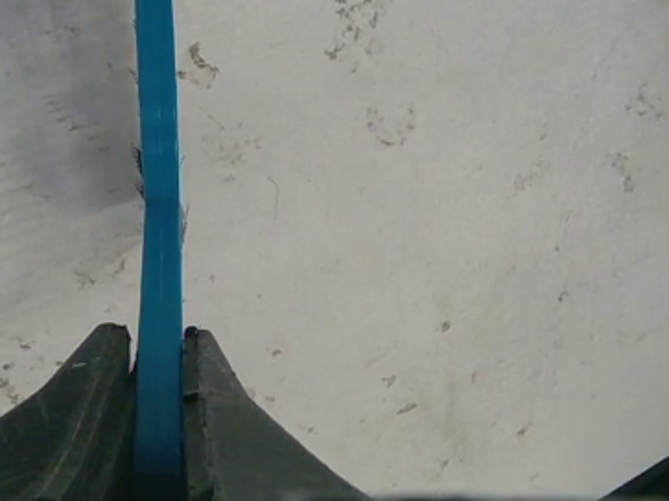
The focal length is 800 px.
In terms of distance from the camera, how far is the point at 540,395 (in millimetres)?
461

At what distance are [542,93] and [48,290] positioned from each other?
23.0 centimetres

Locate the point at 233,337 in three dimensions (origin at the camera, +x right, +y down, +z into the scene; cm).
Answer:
(-4.2, 3.5, 31.9)

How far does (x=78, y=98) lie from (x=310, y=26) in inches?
3.50

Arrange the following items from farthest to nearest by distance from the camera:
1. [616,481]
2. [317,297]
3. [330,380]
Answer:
[616,481]
[330,380]
[317,297]

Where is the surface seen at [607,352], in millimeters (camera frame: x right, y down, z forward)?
(149, 58, 482)

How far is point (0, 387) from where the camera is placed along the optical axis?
266 millimetres

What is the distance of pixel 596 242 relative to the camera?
0.435 metres

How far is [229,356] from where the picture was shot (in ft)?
1.056

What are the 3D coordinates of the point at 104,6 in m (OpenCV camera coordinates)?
(-0.072, -0.076, 0.239)

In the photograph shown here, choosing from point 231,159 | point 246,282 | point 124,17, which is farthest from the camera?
point 246,282

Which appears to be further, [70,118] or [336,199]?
[336,199]

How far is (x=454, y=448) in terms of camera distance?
43.5 centimetres

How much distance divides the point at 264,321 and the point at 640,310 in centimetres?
25.3

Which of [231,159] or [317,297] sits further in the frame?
[317,297]

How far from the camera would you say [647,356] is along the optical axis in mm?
510

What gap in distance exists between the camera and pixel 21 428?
8.8 cm

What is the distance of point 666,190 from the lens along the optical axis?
1.486ft

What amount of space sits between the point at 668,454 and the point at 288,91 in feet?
1.365

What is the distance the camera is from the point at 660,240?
1.538 ft

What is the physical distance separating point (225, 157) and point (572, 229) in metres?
0.205

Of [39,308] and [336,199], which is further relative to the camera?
[336,199]

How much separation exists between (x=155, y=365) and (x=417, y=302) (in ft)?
0.867
